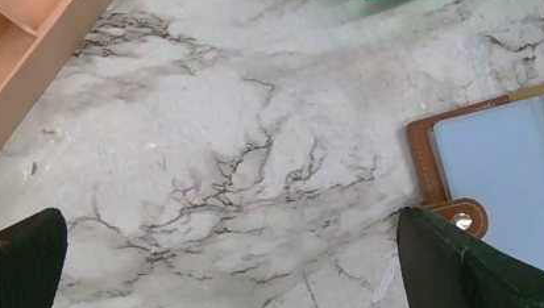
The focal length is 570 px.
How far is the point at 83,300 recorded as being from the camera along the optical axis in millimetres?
283

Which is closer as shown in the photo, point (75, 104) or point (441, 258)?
point (441, 258)

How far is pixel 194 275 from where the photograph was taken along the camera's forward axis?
287 mm

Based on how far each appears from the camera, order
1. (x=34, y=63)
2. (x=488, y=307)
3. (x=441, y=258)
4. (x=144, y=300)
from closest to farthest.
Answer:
1. (x=488, y=307)
2. (x=441, y=258)
3. (x=34, y=63)
4. (x=144, y=300)

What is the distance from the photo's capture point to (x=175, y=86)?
0.958 ft

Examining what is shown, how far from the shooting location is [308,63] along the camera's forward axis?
29.8cm

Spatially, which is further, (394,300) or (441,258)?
(394,300)

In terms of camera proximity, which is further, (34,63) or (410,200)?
(410,200)

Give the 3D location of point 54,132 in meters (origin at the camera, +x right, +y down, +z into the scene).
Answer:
(-0.110, -0.011, 0.286)

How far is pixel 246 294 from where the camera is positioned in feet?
0.947

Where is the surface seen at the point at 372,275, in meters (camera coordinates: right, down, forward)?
(0.051, 0.062, 0.294)

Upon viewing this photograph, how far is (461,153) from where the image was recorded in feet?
0.949

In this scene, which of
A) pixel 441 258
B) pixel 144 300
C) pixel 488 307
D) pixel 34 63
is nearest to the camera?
pixel 488 307

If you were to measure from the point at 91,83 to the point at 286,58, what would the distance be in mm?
101

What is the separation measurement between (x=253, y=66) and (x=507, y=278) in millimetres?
216

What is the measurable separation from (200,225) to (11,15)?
0.131 m

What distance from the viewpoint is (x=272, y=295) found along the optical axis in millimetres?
290

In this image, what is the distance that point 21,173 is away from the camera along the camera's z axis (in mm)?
284

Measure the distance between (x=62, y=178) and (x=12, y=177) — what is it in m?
0.025

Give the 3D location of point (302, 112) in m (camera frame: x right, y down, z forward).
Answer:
(0.016, -0.021, 0.296)

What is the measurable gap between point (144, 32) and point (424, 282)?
21.3cm

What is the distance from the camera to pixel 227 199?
29.1 cm

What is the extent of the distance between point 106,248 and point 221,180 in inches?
2.64
